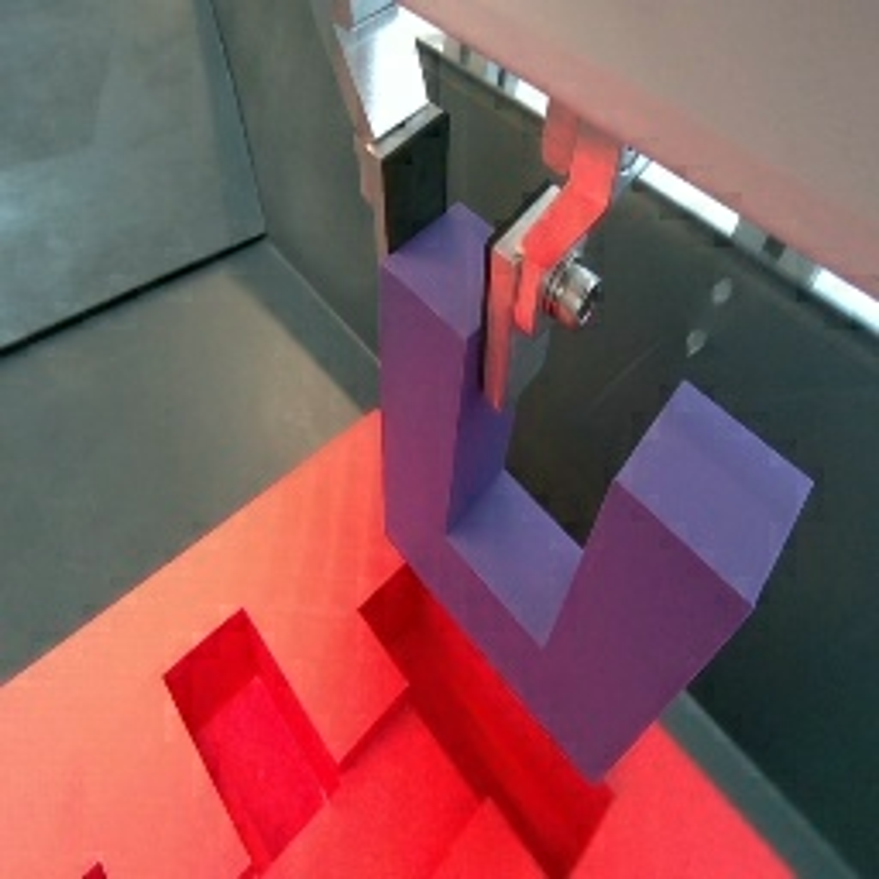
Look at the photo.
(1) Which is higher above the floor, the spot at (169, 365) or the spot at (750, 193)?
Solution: the spot at (750, 193)
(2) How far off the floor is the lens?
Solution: 241 mm
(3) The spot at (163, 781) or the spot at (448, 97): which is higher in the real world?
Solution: the spot at (448, 97)
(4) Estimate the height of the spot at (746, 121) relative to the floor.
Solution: 221 mm
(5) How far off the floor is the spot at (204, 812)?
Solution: 48 mm
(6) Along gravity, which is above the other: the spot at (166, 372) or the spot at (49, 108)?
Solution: the spot at (49, 108)
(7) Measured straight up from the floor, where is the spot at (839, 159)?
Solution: 221 mm
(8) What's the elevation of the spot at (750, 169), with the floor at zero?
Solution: 217 mm
